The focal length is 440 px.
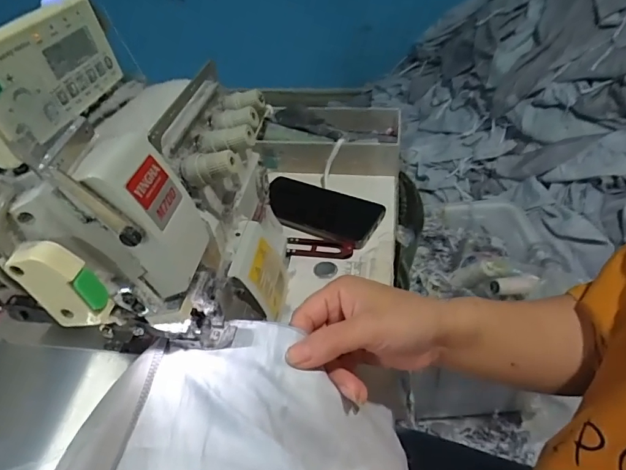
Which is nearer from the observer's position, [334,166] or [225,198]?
[225,198]

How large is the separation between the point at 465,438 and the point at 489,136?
1.387 m

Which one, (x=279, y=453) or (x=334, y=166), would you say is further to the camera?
(x=334, y=166)

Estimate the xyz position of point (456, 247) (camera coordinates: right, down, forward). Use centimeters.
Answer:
(40.2, 3.6, 124.3)

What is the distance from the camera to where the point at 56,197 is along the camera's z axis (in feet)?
0.726

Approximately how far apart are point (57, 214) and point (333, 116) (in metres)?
0.545

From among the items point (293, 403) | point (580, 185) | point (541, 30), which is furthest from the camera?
point (541, 30)

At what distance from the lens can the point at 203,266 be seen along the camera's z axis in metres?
0.322

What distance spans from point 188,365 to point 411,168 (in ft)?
6.191

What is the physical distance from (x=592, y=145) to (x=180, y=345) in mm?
1829

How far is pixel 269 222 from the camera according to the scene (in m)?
0.498

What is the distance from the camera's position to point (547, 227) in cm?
160.3

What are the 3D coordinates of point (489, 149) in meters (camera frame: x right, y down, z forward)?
(0.799, -0.388, 2.000)

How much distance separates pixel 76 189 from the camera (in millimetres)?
214

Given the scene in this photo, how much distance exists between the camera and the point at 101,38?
36.4 centimetres

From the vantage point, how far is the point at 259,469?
24.1cm

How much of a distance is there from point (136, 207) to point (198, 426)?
0.422ft

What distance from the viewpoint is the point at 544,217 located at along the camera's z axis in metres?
1.604

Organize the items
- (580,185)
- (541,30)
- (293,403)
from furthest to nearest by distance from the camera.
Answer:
(541,30) > (580,185) > (293,403)

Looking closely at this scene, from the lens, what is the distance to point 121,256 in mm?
244

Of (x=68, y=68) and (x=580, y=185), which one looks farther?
(x=580, y=185)

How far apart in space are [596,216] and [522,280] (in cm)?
65.3

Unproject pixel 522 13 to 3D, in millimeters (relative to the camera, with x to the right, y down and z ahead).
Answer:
(1005, -1062, 2111)
